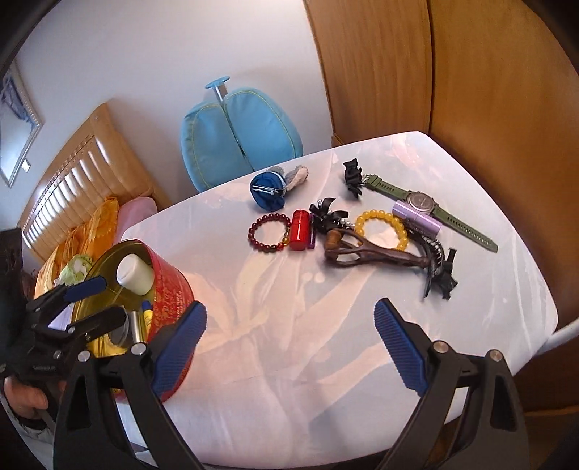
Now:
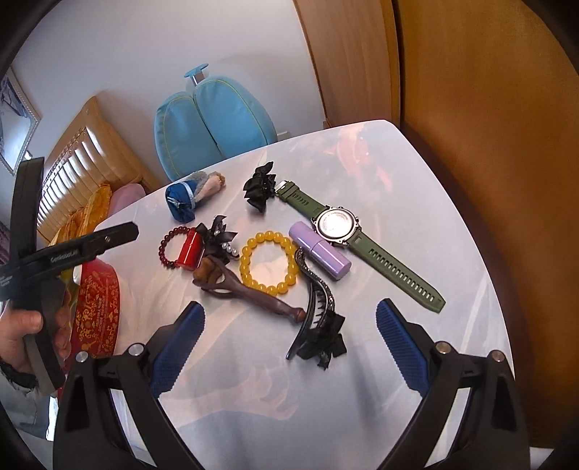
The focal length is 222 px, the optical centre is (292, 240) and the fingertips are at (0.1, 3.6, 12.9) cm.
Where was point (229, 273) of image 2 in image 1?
[363, 239]
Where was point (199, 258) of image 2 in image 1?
[310, 236]
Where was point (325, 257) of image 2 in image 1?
[425, 223]
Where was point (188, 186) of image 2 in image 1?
[279, 175]
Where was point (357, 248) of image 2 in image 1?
[439, 217]
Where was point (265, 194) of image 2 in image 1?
[360, 183]
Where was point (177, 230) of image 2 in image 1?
[266, 218]
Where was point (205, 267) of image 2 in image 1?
[335, 236]
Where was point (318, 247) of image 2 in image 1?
[420, 216]
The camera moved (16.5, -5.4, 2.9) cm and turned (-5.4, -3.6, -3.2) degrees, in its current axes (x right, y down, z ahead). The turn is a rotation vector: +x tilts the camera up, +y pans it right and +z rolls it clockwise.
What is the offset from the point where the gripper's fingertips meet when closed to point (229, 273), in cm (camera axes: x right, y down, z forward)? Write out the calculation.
Same point in image 1: (363, 239)
Lens distortion: small
Without the rotation = (363, 239) rotated by (5.4, 3.6, 3.2) degrees = (380, 222)
Disparity in x = 380 - 229 = 151 px
Pixels from centre = 380 - 292 = 88 px
Depth = (focal length * move right - pixels from centre * move ahead) / disparity = (222 * 16.5 - 88 * 2.9) / 151 = (3663 - 255.2) / 151 = 3407.8 / 151 = 22.6 cm
Right of the camera = (x - centre x) * depth / focal length = (229 - 292) * 22.6 / 222 = -6.4 cm
Down from the camera = (y - centre y) * depth / focal length = (273 - 240) * 22.6 / 222 = 3.4 cm
Offset = (right, down, depth) - fingertips = (-6.4, 3.4, 22.6) - (0.1, 3.6, 12.9) = (-6.5, -0.2, 9.7) cm
Would closing now pinch that exact spot? no
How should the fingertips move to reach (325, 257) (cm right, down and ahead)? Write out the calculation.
Same point in image 1: (425, 223)
Lens distortion: too large to triangulate
Depth by eye ≈ 21.1 cm
Right of the camera = (x - centre x) * depth / focal length = (325 - 292) * 21.1 / 222 = 3.1 cm
Down from the camera = (y - centre y) * depth / focal length = (257 - 240) * 21.1 / 222 = 1.6 cm
Offset = (right, down, depth) - fingertips = (3.1, 1.6, 21.1) - (0.1, 3.6, 12.9) = (3.0, -2.0, 8.2) cm
Would closing now pinch that exact spot? no
